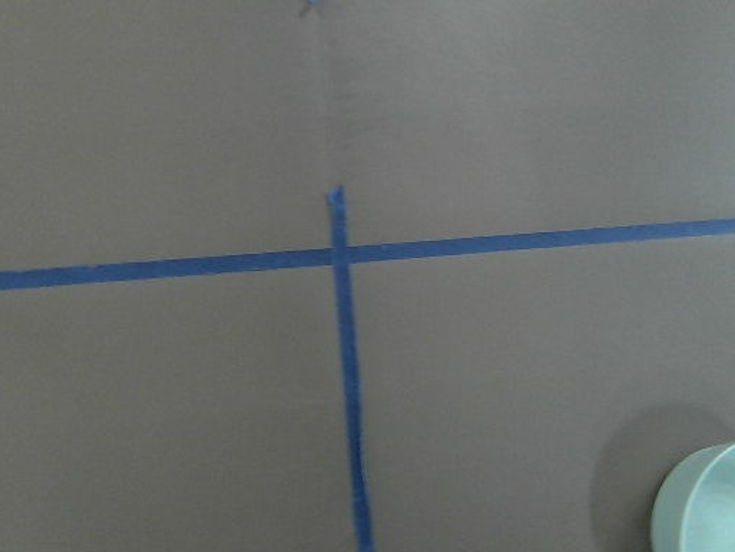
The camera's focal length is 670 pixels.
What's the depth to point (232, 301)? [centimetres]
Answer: 35.8cm from the camera.
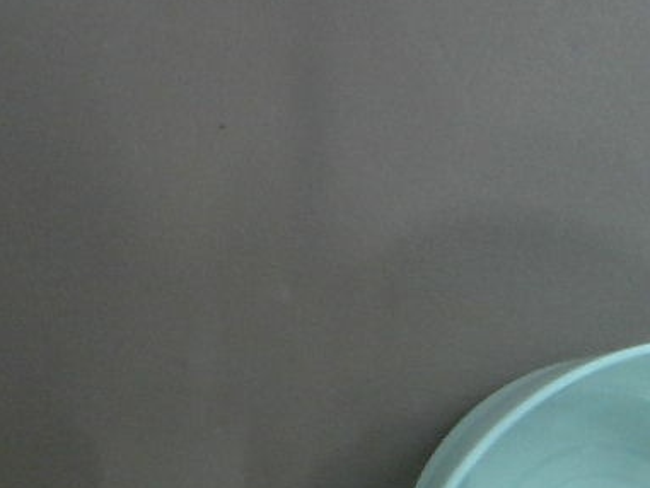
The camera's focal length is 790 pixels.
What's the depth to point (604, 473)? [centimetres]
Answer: 18.5cm from the camera.
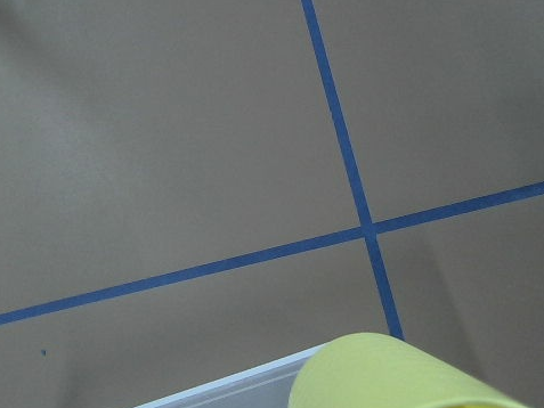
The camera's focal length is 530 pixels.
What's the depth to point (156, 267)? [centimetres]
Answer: 48.2cm from the camera.
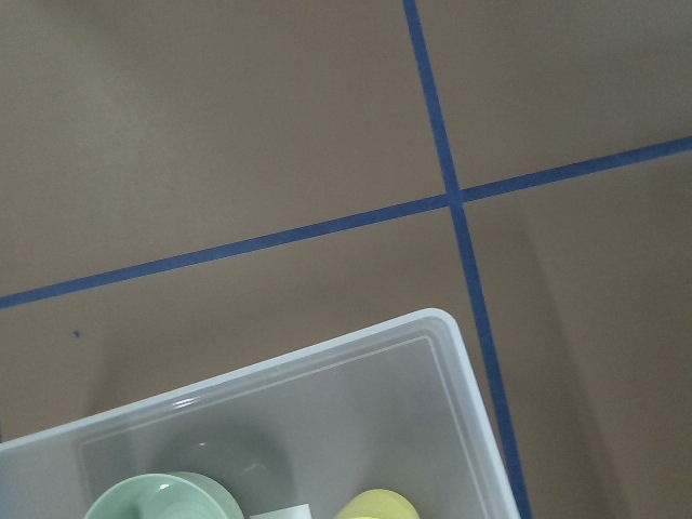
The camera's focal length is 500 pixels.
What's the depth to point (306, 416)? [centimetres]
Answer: 37.1cm from the camera.
